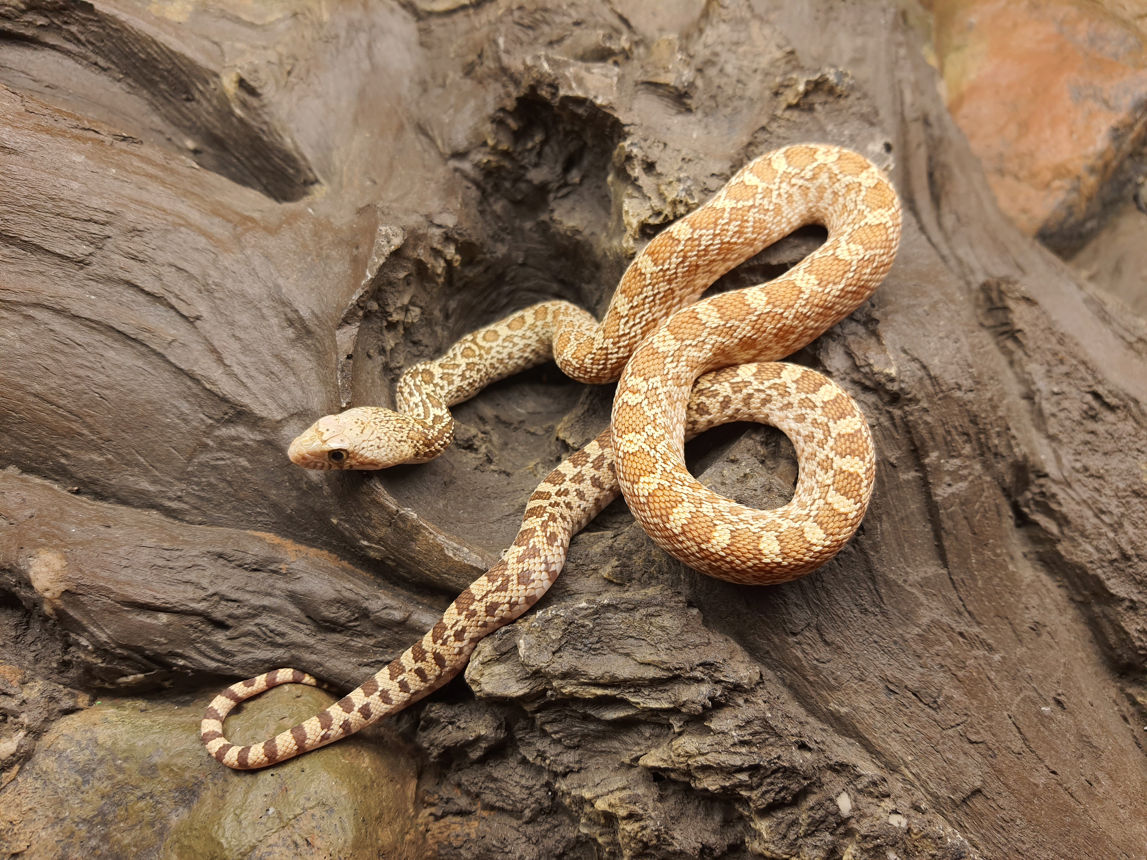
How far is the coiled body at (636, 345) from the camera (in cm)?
24.3
